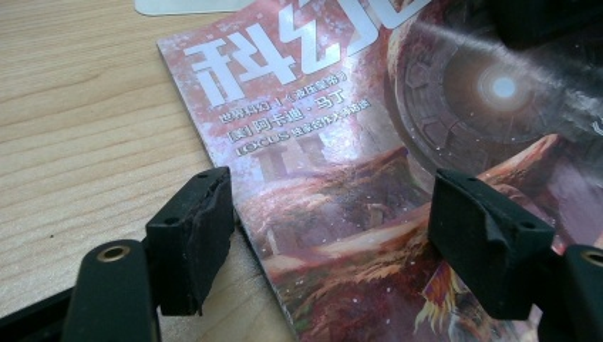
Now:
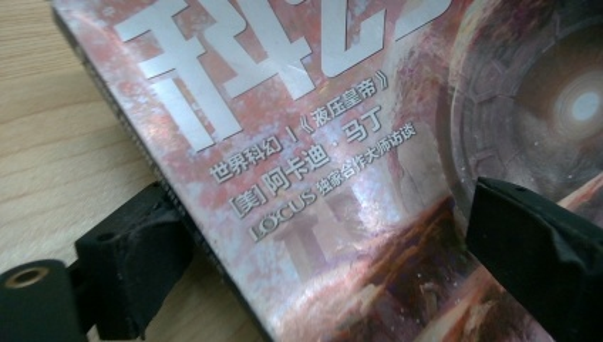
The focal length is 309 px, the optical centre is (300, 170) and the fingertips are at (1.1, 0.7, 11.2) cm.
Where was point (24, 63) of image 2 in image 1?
[134, 57]
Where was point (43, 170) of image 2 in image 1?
[138, 126]
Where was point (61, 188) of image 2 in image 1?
[150, 138]
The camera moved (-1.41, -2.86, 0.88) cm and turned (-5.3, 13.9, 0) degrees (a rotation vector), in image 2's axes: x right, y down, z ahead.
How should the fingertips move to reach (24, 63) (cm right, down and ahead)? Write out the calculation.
Same point in image 1: (134, 57)
Lens distortion: small
Corrected for the turn = (134, 57) rotated by (5.3, -13.9, 0) degrees = (9, -3)
Shift in y = -3 - 63 = -66 px
Pixels from centre = -3 - 170 = -173 px
Depth = (focal length · move down - pixels from centre · move ahead) / shift = (309 · (-2.86) - (-173) · 0.88) / (-66) = (-883.74 - (-152.24)) / (-66) = -731.5 / (-66) = 11.1 cm
Right of the camera = (x - centre x) · depth / focal length = (24 - 300) · 11.1 / 309 = -9.9 cm
Down from the camera = (y - centre y) · depth / focal length = (63 - 170) · 11.1 / 309 = -3.8 cm
From the fingertips = (right, down, depth) - fingertips = (-9.9, -3.8, 11.1) - (1.1, 0.7, 11.2) = (-11.0, -4.5, -0.1) cm
If I closed now, would that point be between the fingertips? no
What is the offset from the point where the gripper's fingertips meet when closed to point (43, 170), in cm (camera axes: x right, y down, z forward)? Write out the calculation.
Same point in image 1: (138, 126)
Lens distortion: small
Corrected for the turn = (138, 126) rotated by (5.3, -13.9, 0) degrees = (21, 85)
Shift in y = 85 - 170 = -85 px
Pixels from centre = 85 - 170 = -85 px
Depth = (focal length · move down - pixels from centre · move ahead) / shift = (309 · (-2.86) - (-85) · 0.88) / (-85) = (-883.74 - (-74.8)) / (-85) = -808.94 / (-85) = 9.5 cm
Right of the camera = (x - centre x) · depth / focal length = (43 - 300) · 9.5 / 309 = -7.9 cm
Down from the camera = (y - centre y) · depth / focal length = (170 - 170) · 9.5 / 309 = 0.0 cm
From the fingertips = (right, down, depth) - fingertips = (-7.9, 0.0, 9.5) - (1.1, 0.7, 11.2) = (-9.0, -0.7, -1.7) cm
If I closed now, would that point be between the fingertips? no
